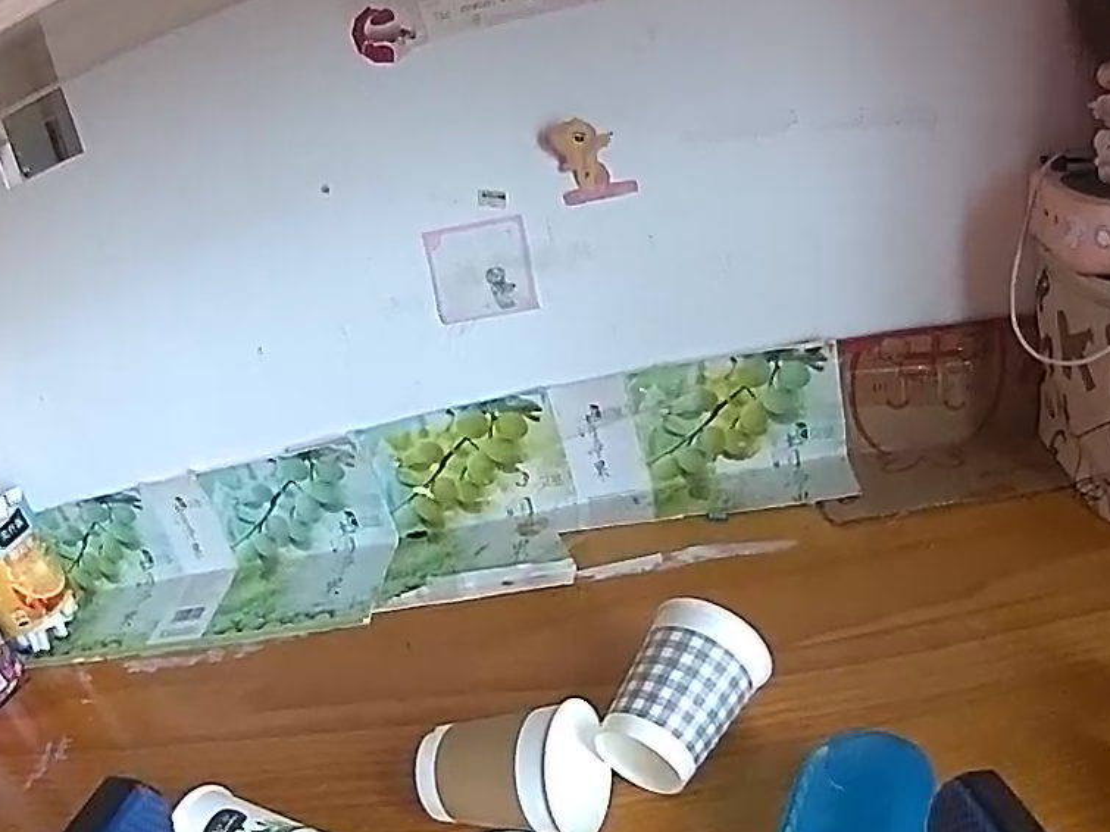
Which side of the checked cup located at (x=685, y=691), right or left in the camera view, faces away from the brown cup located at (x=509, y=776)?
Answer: right
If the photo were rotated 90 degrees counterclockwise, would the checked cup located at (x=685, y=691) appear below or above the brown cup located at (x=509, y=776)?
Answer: above
